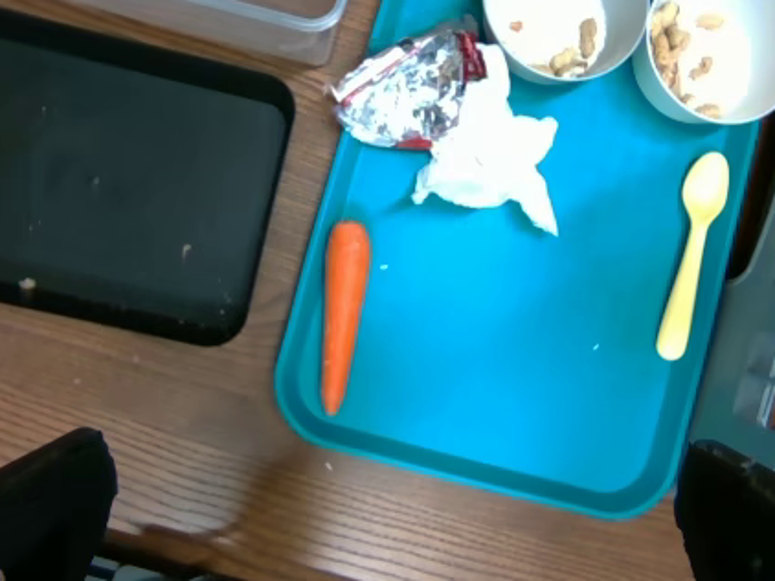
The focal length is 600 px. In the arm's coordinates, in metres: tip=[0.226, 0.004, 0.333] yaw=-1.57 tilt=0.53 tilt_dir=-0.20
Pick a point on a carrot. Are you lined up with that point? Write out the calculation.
Carrot: at (348, 250)
Going straight down, the gripper lands at: (341, 327)
Offset right in the picture ~ 0.003 m
Offset up in the picture ~ 0.052 m
Picture right, in the arm's axes = (cos(yaw), sin(yaw)) = (cos(-1.57), sin(-1.57)) = (0.001, -1.000)
Picture up, in the arm's axes = (-sin(yaw), cos(yaw)) = (1.000, 0.001)
Move = offset right * picture right + offset up * picture up = 0.003 * (0.001, -1.000) + 0.052 * (1.000, 0.001) = (0.052, -0.003) m
New position = tip + move = (0.226, 0.004) + (0.052, -0.003) = (0.278, 0.001) m
Length of the move = sqrt(0.052**2 + (-0.003)**2) = 0.052 m
Lined up (within 0.02 m)? 0.052 >= 0.02, so no
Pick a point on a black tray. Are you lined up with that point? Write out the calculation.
Black tray: at (57, 179)
Going straight down, the gripper lands at: (341, 327)
Offset right in the picture ~ -0.201 m
Offset up in the picture ~ 0.101 m
Picture right, in the arm's axes = (cos(yaw), sin(yaw)) = (cos(-1.57), sin(-1.57)) = (0.001, -1.000)
Picture up, in the arm's axes = (-sin(yaw), cos(yaw)) = (1.000, 0.001)
Move = offset right * picture right + offset up * picture up = -0.201 * (0.001, -1.000) + 0.101 * (1.000, 0.001) = (0.101, 0.201) m
New position = tip + move = (0.226, 0.004) + (0.101, 0.201) = (0.327, 0.205) m
Length of the move = sqrt(0.101**2 + 0.201**2) = 0.225 m
Lined up (within 0.02 m)? 0.225 >= 0.02, so no
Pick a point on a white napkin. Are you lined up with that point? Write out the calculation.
White napkin: at (478, 175)
Going straight down, the gripper lands at: (341, 327)
Offset right in the picture ~ 0.092 m
Offset up in the picture ~ 0.105 m
Picture right, in the arm's axes = (cos(yaw), sin(yaw)) = (cos(-1.57), sin(-1.57)) = (0.001, -1.000)
Picture up, in the arm's axes = (-sin(yaw), cos(yaw)) = (1.000, 0.001)
Move = offset right * picture right + offset up * picture up = 0.092 * (0.001, -1.000) + 0.105 * (1.000, 0.001) = (0.105, -0.092) m
New position = tip + move = (0.226, 0.004) + (0.105, -0.092) = (0.331, -0.088) m
Length of the move = sqrt(0.105**2 + (-0.092)**2) = 0.140 m
Lined up (within 0.02 m)? 0.140 >= 0.02, so no
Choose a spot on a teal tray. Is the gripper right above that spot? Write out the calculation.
Teal tray: at (518, 398)
Going straight down, the gripper lands at: (341, 327)
Offset right in the picture ~ 0.131 m
Offset up in the picture ~ -0.053 m
Picture right, in the arm's axes = (cos(yaw), sin(yaw)) = (cos(-1.57), sin(-1.57)) = (0.001, -1.000)
Picture up, in the arm's axes = (-sin(yaw), cos(yaw)) = (1.000, 0.001)
Move = offset right * picture right + offset up * picture up = 0.131 * (0.001, -1.000) + (-0.053) * (1.000, 0.001) = (-0.053, -0.131) m
New position = tip + move = (0.226, 0.004) + (-0.053, -0.131) = (0.173, -0.127) m
Length of the move = sqrt((-0.053)**2 + (-0.131)**2) = 0.141 m
Lined up (within 0.02 m)? 0.141 >= 0.02, so no
